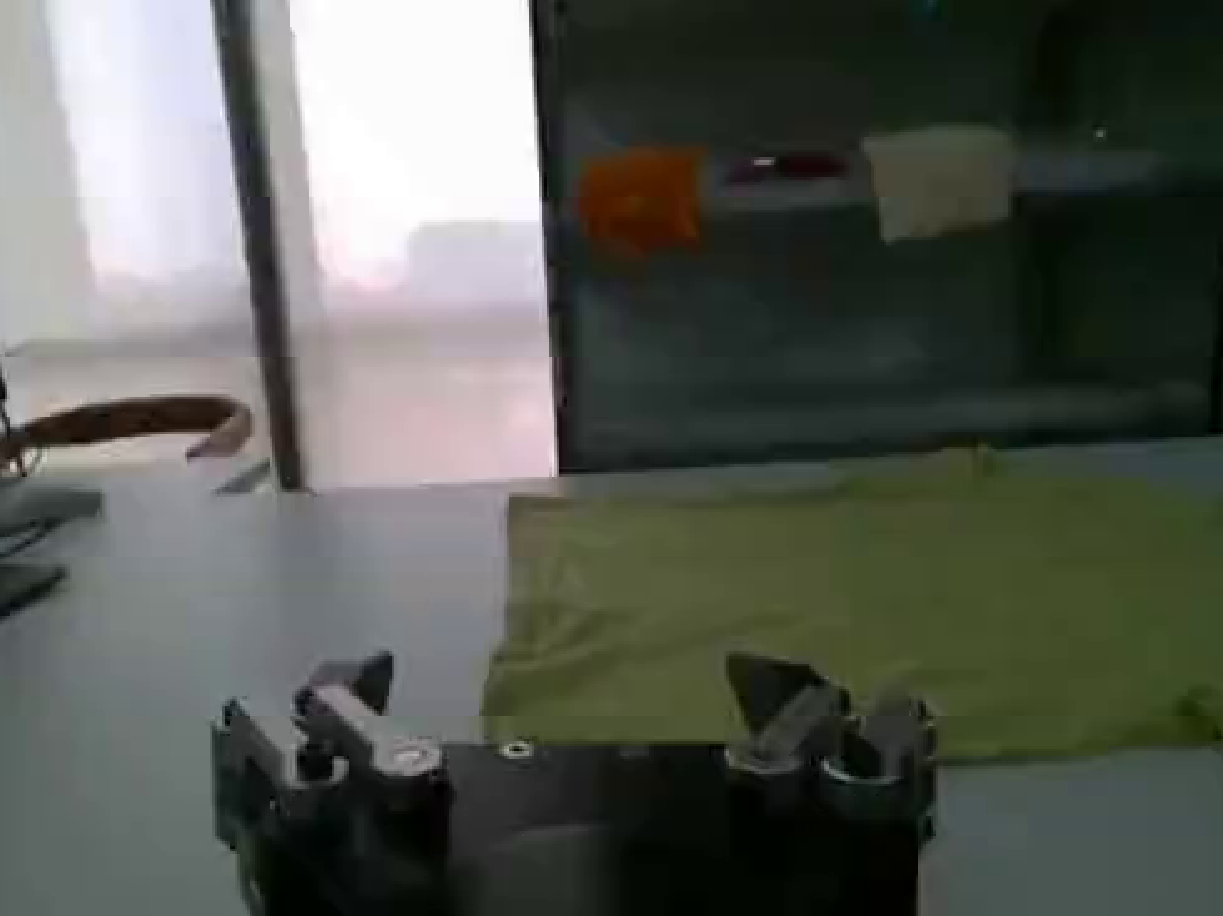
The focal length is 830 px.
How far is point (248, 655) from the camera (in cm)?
46.8
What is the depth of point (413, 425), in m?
1.964
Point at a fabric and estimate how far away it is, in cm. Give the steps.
Pixel: (939, 168)
Endpoints: (875, 190), (1014, 169)
Size in the image = √((1014 − 875)² + (190 − 169)²) = 141 px
Real size ≈ 20.5 cm
Distance from the camera = focal length × real size / size in the image = 830 × 20.5 / 141 = 120.7 cm
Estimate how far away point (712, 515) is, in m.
0.653
